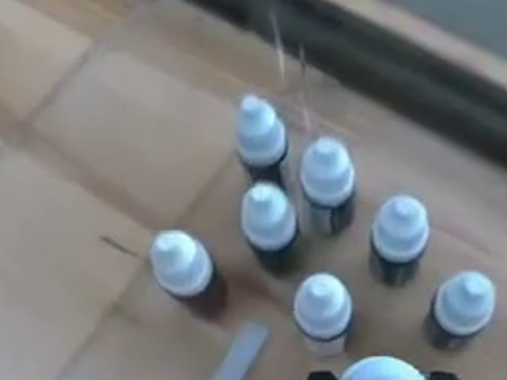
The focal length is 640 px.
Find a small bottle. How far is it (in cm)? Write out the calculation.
Location: (401, 225)
Edge pixels: (371, 231), (425, 249)
Span in the image = sqrt((425 - 371)**2 + (249 - 231)**2) = 57 px
Actual span ~ 1.9 cm
Distance from the camera = focal length * actual span / span in the image = 640 * 1.9 / 57 = 21.3 cm
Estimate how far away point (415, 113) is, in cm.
25.0
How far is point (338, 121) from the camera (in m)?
0.26
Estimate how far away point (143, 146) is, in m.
0.26
